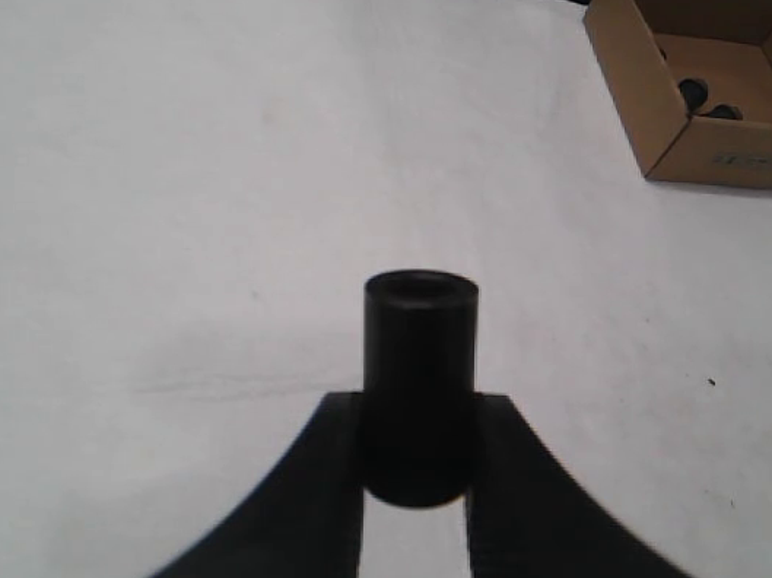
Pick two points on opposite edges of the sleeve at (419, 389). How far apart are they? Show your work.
Actual size ≈ 1.7 cm
Edge pixels: (364, 389), (473, 389)
Apparent size = 473 - 364 = 109 px
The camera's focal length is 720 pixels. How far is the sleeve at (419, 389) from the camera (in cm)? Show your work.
Distance from the camera = focal length * actual size / apparent size = 720 * 1.7 / 109 = 11.2 cm
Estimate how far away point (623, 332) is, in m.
0.354
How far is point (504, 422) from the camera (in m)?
0.104
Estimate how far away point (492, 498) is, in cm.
9.2
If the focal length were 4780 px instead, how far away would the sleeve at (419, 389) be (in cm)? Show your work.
Distance from the camera = focal length * actual size / apparent size = 4780 * 1.7 / 109 = 74.6 cm
